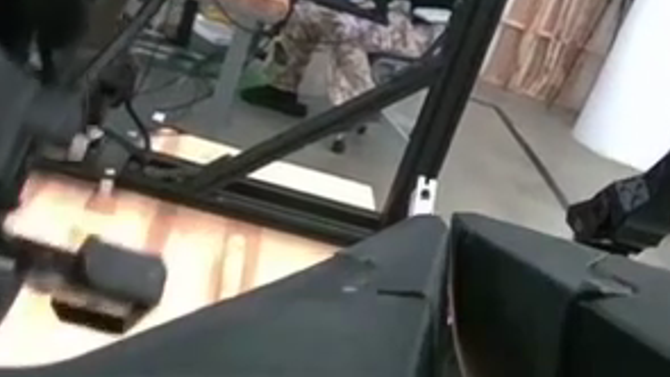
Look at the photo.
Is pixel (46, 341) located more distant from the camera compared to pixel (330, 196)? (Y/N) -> N
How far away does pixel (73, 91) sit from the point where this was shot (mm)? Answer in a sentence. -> From the lens, pixel (73, 91) is about 278 millimeters away.
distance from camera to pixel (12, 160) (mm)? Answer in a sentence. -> The estimated depth of pixel (12, 160) from the camera is 254 millimeters.
